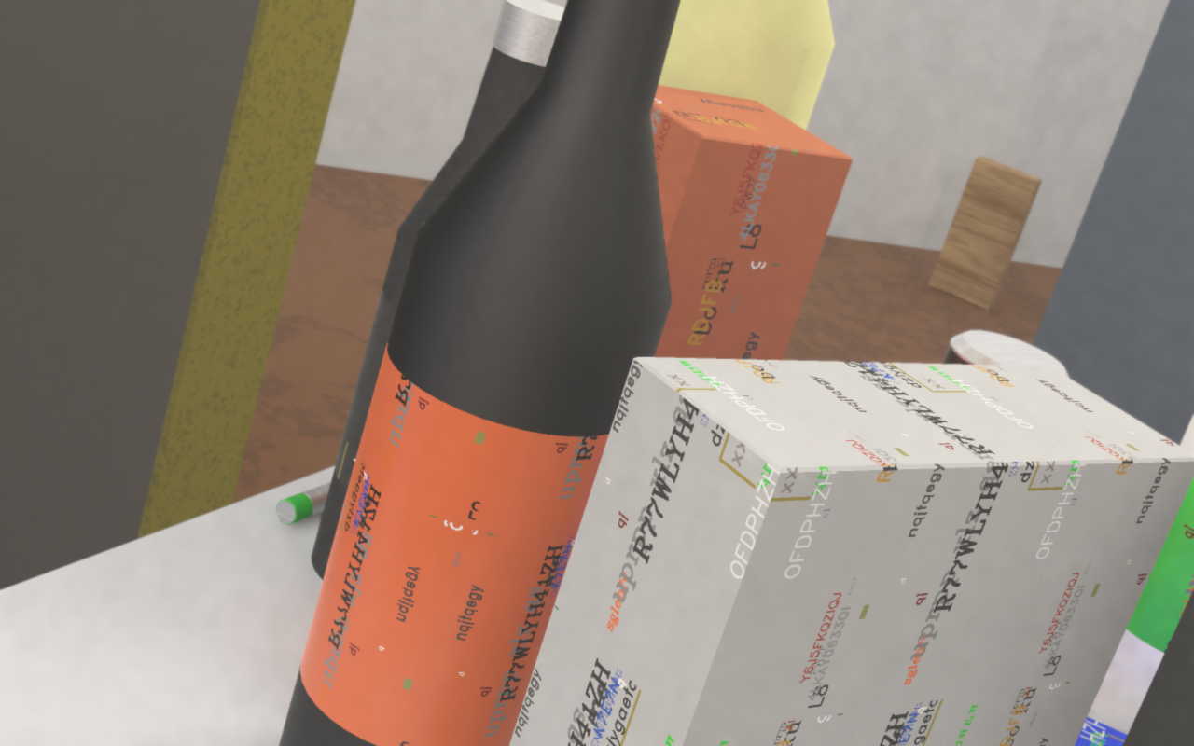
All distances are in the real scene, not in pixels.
- Give me the direct distance from pixel 469,595 to pixel 345,713. A rough figure will do. Reply in plain English.
- It's about 2 inches.
- distance pixel 91,355 and pixel 907,471
A rough figure will do. Reply in plain English.
- Roughly 30 inches.
- Judging from the image, how far is pixel 647,233 from pixel 532,629? A rough figure will do. Reply in plain English.
- It's about 5 inches.
